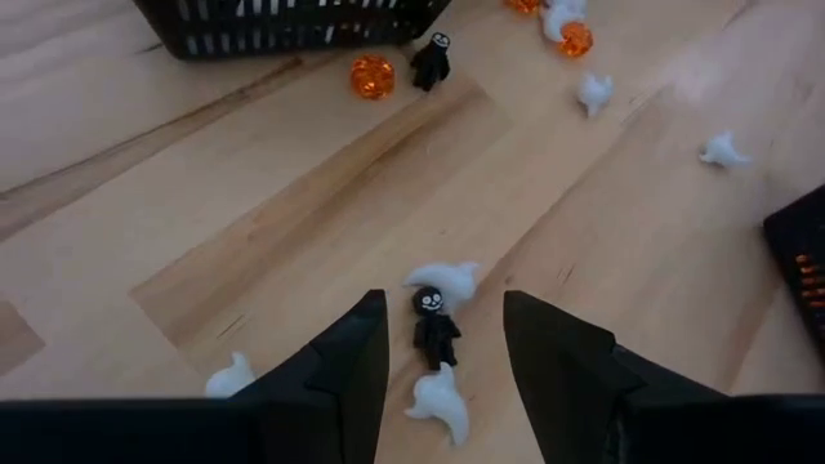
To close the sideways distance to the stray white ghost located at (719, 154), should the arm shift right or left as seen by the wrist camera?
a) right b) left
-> a)
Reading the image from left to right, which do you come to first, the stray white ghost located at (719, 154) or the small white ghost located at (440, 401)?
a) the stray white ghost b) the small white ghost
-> b)
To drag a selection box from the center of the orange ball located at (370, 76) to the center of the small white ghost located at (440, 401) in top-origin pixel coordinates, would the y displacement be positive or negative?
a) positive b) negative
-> a)
